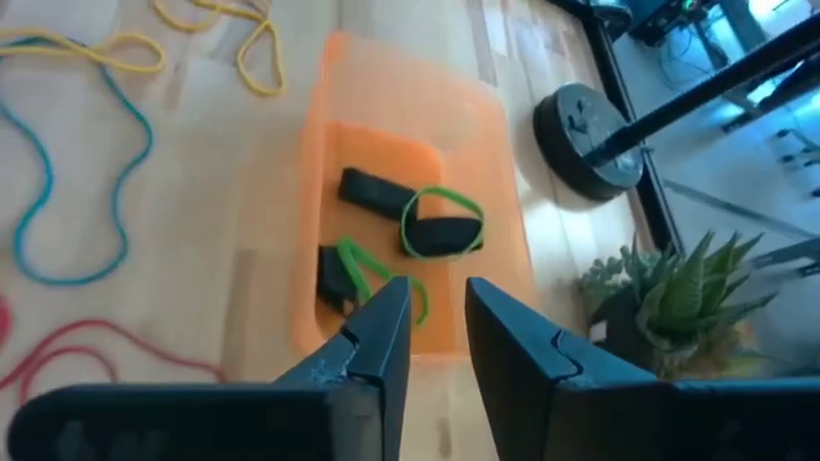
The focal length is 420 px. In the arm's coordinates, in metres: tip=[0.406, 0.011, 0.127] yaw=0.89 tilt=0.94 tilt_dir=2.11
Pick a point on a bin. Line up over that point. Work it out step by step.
Bin: pixel (385, 141)
Going straight down, the gripper lands at: (315, 377)
Gap right in the image ~ 0.033 m
Gap up in the image ~ 0.170 m
Image right, in the arm's axes = (cos(yaw), sin(yaw)) = (cos(0.89), sin(0.89)) = (0.629, 0.777)
Image up, in the arm's axes = (-sin(yaw), cos(yaw)) = (-0.777, 0.629)
Move = gap right * image right + gap up * image up = 0.033 * (0.629, 0.777) + 0.170 * (-0.777, 0.629) = (-0.111, 0.133) m
New position = tip + move = (0.406, 0.011) + (-0.111, 0.133) = (0.295, 0.144) m
Distance to move = sqrt((-0.111)**2 + 0.133**2) = 0.173 m
Lined up before the move (within 0.02 m)? 0.173 >= 0.02, so no
